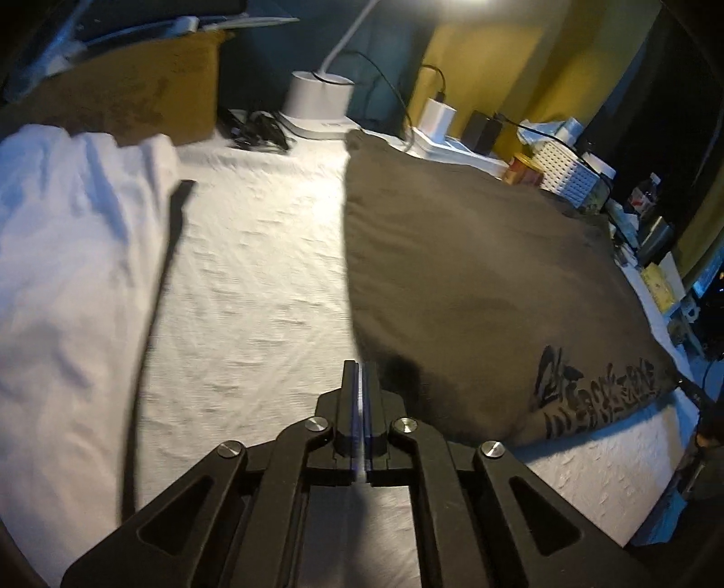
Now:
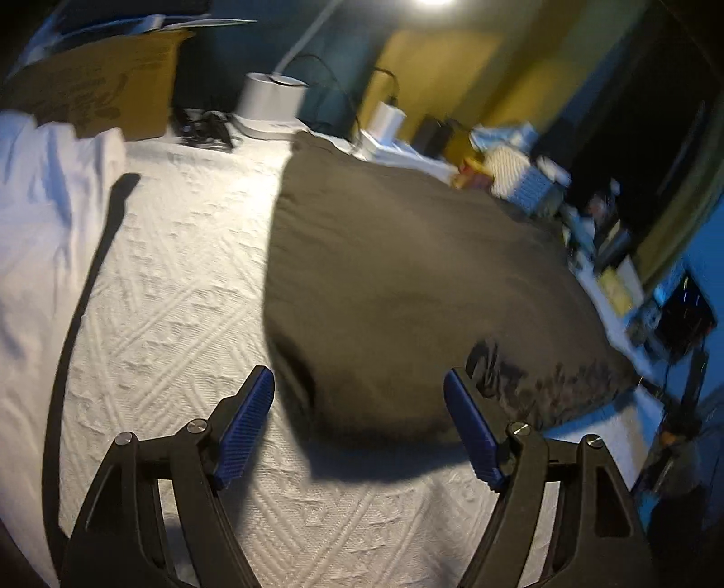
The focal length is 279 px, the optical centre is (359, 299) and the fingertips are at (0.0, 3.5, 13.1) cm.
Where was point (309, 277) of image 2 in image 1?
[393, 287]
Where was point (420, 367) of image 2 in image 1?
[500, 373]
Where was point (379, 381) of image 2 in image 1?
[468, 387]
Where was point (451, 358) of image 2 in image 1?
[525, 362]
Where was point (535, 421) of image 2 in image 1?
[591, 421]
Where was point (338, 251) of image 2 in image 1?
[417, 258]
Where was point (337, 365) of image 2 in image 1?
[430, 372]
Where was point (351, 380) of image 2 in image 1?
[444, 387]
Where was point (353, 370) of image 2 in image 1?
[444, 377]
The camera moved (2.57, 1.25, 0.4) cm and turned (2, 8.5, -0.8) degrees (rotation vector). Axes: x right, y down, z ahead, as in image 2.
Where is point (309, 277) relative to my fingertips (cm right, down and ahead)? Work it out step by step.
In image 1: (393, 287)
Lens distortion: small
Corrected for the turn = (393, 287) rotated by (-2, -8.5, 0.8) degrees = (352, 297)
Shift in x = 352 − 309 = 43 px
Pixels from centre = 352 − 359 = -7 px
Depth = (focal length × move right − pixels from centre × move ahead) / shift = (279 × 2.57 − (-7) × 0.4) / 43 = (717.03 − (-2.8)) / 43 = 719.83 / 43 = 16.7 cm
Right of the camera = (x − centre x) × depth / focal length = (309 − 359) × 16.7 / 279 = -3.0 cm
Down from the camera = (y − centre y) × depth / focal length = (277 − 299) × 16.7 / 279 = -1.3 cm
From the fingertips = (right, down, depth) − fingertips = (-3.0, -1.3, 16.7) − (0.0, 3.5, 13.1) = (-3.0, -4.8, 3.6) cm
Is that point where the fingertips would close? no
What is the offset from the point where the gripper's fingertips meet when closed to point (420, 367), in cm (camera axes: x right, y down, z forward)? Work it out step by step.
In image 1: (500, 373)
Lens distortion: too large to triangulate
Depth ≈ 15.4 cm
Right of the camera ≈ 3.5 cm
Down from the camera ≈ 3.9 cm
From the fingertips = (right, down, depth) − fingertips = (3.5, 3.9, 15.4) − (0.0, 3.5, 13.1) = (3.5, 0.4, 2.3) cm
Is that point where the fingertips would close? no
